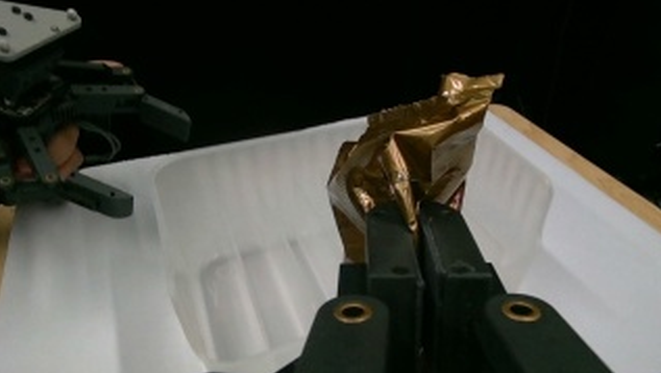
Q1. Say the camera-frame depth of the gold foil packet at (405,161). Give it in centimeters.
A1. 10.9 centimeters

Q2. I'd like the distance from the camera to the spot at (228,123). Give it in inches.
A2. 55.9 inches

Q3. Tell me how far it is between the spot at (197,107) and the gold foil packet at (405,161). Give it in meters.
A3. 1.309 meters

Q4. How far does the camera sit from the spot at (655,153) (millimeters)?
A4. 1466 millimeters

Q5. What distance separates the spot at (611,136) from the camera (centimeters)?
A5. 145.5 centimeters

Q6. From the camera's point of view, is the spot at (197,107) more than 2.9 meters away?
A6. no

